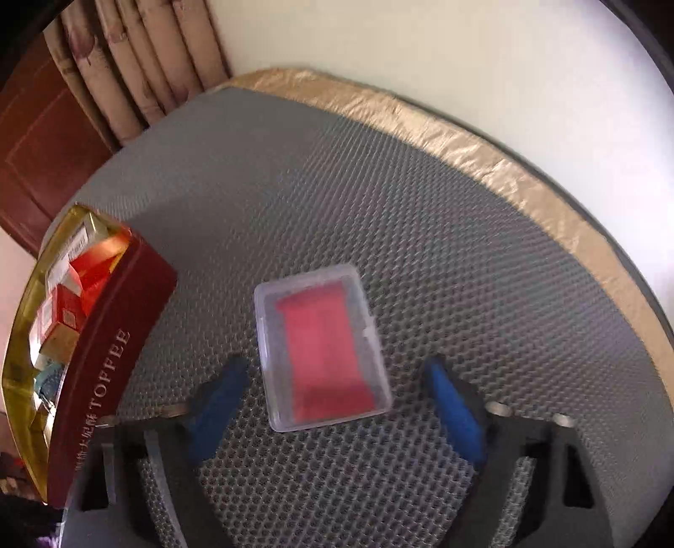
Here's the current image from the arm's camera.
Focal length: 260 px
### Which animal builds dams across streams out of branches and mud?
Beavers build dams out of branches and mud.

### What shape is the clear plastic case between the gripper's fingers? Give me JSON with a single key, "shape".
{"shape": "rectangular with rounded corners"}

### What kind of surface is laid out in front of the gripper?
It is a grey textured surface with a gold-coloured band along its curved edge.

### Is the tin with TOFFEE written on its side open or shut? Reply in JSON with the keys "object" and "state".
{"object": "toffee tin", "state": "open"}

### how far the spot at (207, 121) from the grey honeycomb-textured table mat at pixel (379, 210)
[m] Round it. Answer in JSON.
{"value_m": 0.29}

